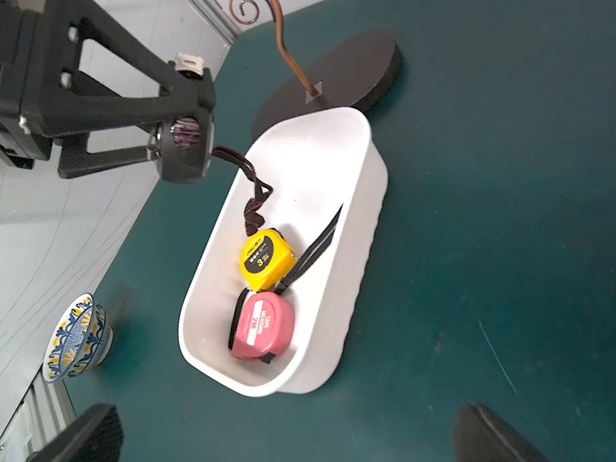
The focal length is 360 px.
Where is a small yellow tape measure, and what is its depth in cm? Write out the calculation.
Pixel: (269, 260)
Endpoints: (244, 277), (285, 239)
Apparent span = sqrt((285 - 244)^2 + (277 - 239)^2) = 56 px
True span: about 5.6 cm
Depth = focal length * true span / apparent span = 360 * 5.6 / 56 = 36.0 cm
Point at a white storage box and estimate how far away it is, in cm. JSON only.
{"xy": [316, 157], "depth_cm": 41.4}
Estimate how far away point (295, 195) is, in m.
0.43
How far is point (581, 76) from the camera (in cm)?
28.0
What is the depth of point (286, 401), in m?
0.31
